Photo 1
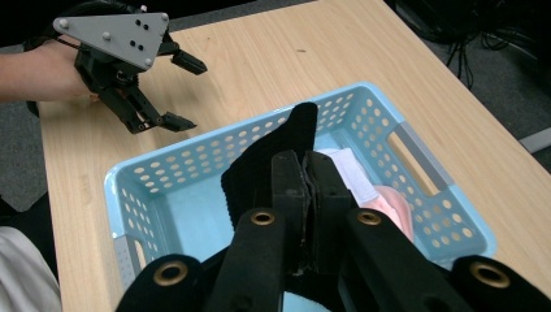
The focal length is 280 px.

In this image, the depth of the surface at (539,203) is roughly 0.364 meters.
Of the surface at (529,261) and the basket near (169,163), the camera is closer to the basket near (169,163).
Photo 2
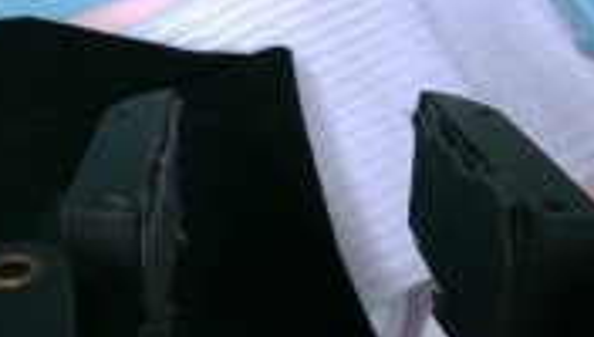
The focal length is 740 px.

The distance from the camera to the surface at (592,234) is 0.074 meters.
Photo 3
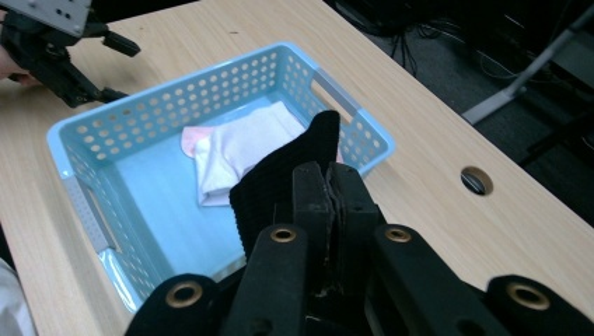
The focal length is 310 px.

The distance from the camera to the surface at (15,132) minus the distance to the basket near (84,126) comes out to 0.064 meters.
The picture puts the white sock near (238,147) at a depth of 0.367 meters.
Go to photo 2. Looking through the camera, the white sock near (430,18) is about 0.144 meters away.
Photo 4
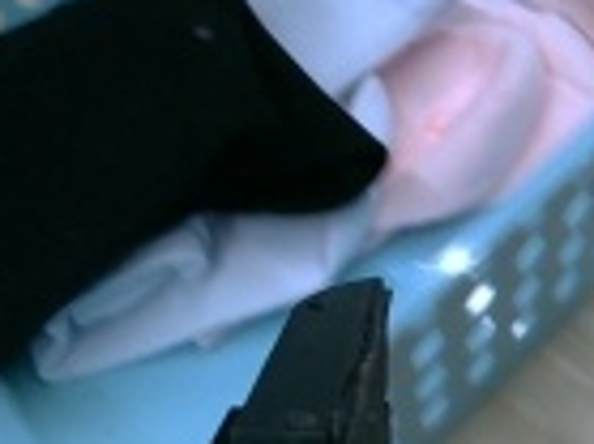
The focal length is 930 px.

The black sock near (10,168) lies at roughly 0.256 meters from the camera.
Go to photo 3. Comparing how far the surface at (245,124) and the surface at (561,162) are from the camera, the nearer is the surface at (245,124).
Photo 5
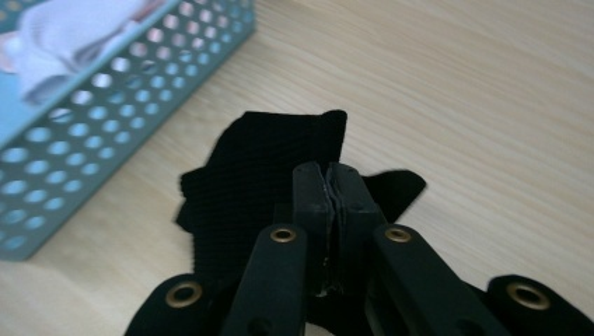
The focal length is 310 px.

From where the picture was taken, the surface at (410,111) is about 0.255 meters away.
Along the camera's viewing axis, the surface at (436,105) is 0.257 meters out.
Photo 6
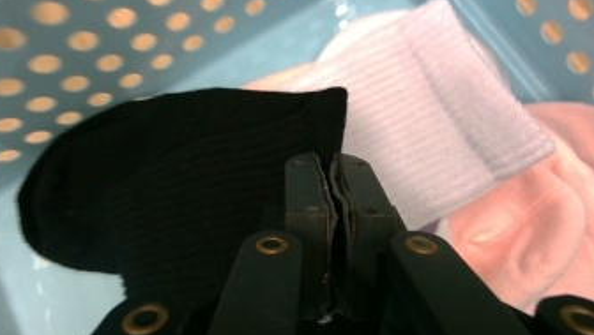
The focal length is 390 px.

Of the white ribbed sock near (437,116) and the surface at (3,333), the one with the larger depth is the surface at (3,333).
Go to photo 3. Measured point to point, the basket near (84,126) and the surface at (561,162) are 1.757 meters apart.
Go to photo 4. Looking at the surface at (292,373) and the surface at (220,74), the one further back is the surface at (220,74).
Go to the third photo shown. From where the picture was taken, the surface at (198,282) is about 0.060 meters away.
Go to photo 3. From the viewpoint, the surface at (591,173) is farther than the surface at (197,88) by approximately 0.979 meters.
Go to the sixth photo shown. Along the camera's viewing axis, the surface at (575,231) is 0.132 meters out.
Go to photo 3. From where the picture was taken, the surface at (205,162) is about 0.364 meters away.
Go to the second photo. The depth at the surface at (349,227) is 0.138 meters.
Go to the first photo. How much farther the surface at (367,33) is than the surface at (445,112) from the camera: 0.070 meters.
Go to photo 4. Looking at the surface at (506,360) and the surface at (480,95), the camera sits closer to the surface at (506,360).
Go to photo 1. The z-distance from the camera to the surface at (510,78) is 1.395 meters.
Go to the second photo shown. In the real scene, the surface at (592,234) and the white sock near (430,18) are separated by 0.079 meters, point to point.
